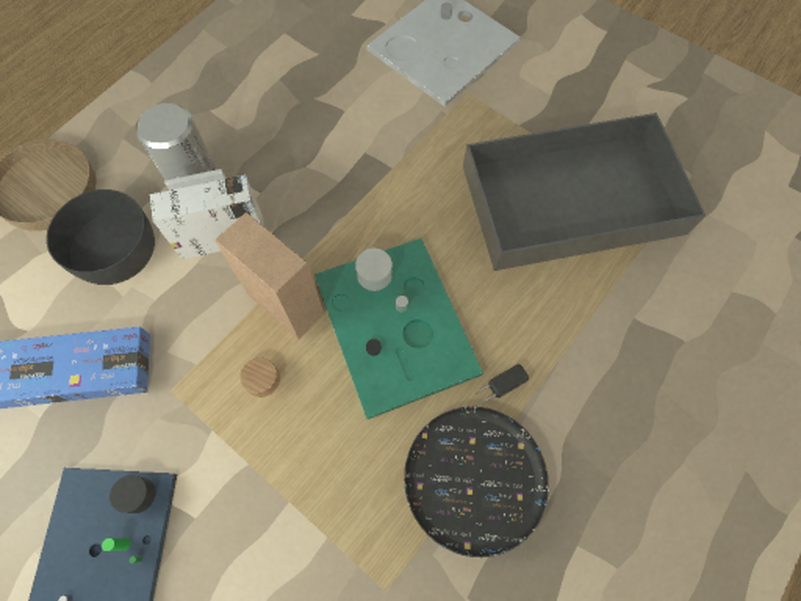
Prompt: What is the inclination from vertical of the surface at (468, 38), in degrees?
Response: 90

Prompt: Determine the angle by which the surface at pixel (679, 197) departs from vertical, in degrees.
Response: 2

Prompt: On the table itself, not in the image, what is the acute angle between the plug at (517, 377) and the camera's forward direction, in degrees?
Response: 59

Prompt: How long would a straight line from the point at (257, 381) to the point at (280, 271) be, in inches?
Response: 6

